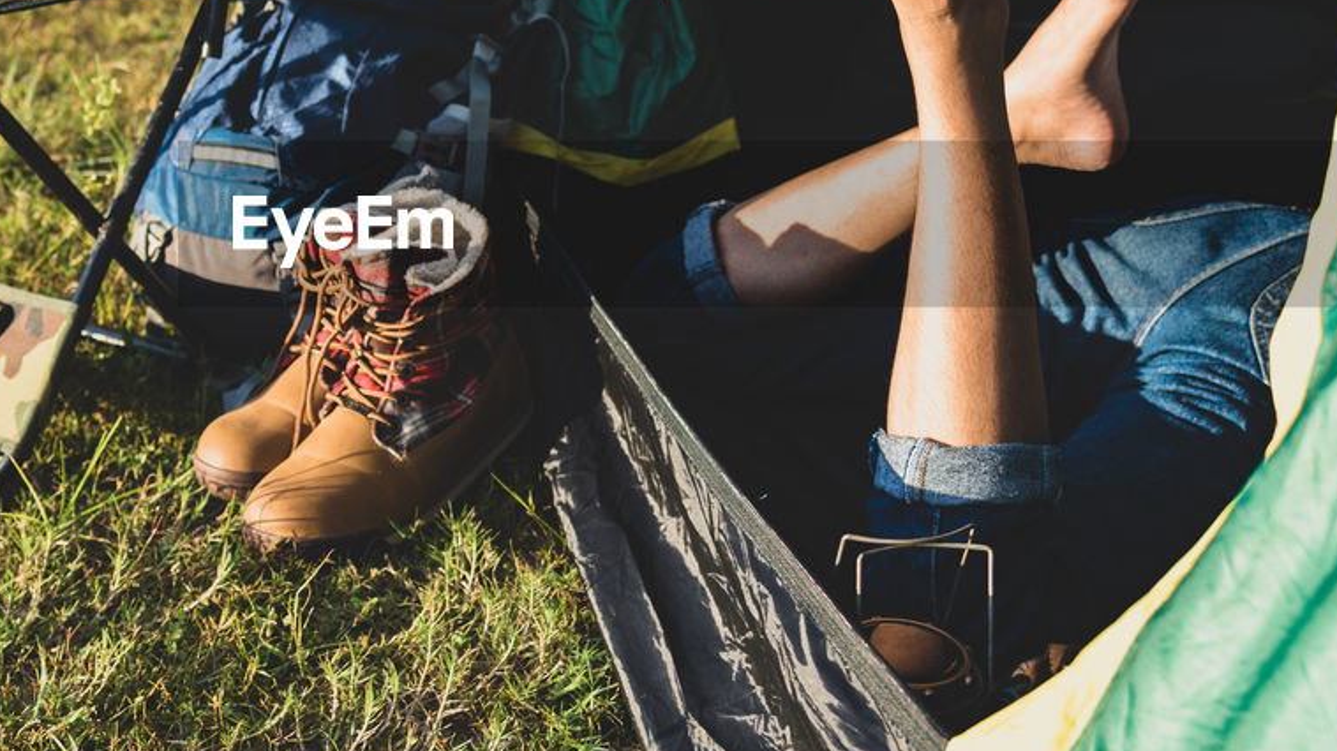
The range from the camera to the spot at pixel (247, 163) is 1.51 meters.
The range from the camera to the blue backpack is 1.50 meters.
The range from the camera to the brown hiking boot at (404, 395) is 1.37 meters.
The range from the camera to the spot at pixel (572, 13) is 1.57 meters.
The range from the camera to the spot at pixel (831, 252) is 1.31 meters.
